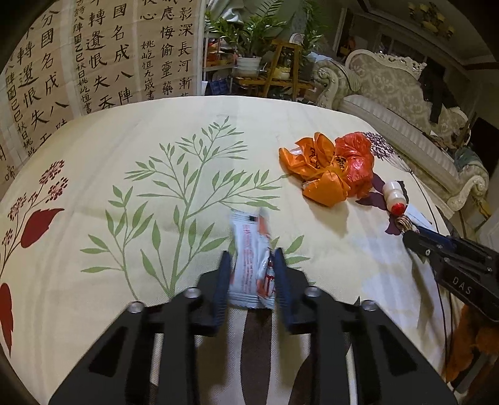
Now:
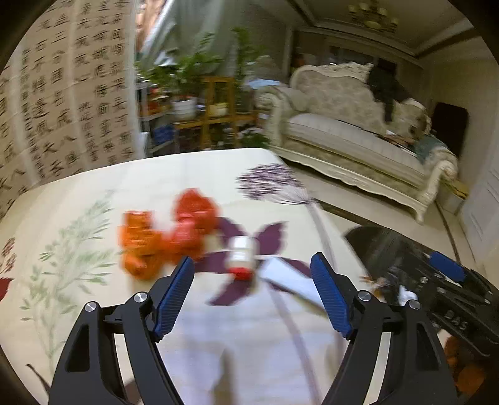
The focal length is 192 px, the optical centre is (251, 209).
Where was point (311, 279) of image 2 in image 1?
[428, 227]
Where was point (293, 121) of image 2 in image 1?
[348, 99]
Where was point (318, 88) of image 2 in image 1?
[373, 74]
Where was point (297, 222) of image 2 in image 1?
[408, 184]
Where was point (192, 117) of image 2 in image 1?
[255, 75]
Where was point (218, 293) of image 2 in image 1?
[387, 225]
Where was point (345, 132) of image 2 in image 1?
[395, 122]
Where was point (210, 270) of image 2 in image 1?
[375, 206]
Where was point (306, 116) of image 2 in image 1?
[360, 98]
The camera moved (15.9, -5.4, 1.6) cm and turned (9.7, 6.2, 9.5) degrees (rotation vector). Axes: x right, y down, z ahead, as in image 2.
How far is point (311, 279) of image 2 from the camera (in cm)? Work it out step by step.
Same point in image 1: (428, 227)
Lens distortion: too large to triangulate
Depth ≈ 17.7 cm
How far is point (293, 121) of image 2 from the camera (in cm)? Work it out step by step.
Same point in image 1: (348, 99)
Lens distortion: too large to triangulate
Depth ≈ 139.7 cm
